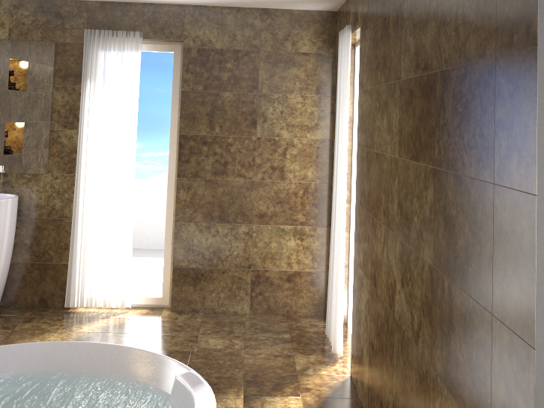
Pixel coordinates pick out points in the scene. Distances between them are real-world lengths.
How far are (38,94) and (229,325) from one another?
2.38m

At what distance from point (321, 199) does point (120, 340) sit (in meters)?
1.86

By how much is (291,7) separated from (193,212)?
6.09ft

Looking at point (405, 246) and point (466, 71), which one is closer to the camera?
point (466, 71)

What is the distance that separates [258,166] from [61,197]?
5.27ft

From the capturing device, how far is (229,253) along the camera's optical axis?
17.9ft

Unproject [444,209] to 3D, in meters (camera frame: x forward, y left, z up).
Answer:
(2.30, -0.60, -0.02)

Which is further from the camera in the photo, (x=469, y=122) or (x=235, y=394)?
(x=235, y=394)

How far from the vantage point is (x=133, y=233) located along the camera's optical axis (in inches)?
315

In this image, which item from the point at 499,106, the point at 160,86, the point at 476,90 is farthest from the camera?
the point at 160,86

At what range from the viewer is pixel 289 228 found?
5.44 meters

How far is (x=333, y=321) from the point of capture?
4.78 metres

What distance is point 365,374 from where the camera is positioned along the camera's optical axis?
3834 mm

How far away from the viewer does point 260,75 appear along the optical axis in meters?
5.27

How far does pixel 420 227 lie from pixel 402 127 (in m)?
0.53

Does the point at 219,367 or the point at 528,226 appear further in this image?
the point at 219,367

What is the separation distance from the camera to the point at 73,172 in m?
5.32

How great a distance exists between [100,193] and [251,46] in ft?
5.60

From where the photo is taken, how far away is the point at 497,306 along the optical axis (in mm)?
1843

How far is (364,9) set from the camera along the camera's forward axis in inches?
154

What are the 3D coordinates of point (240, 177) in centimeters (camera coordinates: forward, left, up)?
(537, 25, 22)

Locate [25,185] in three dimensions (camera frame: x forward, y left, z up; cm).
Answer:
(533, 199, 15)

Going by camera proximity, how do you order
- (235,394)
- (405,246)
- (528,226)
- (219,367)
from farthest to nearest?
(219,367) > (235,394) > (405,246) > (528,226)
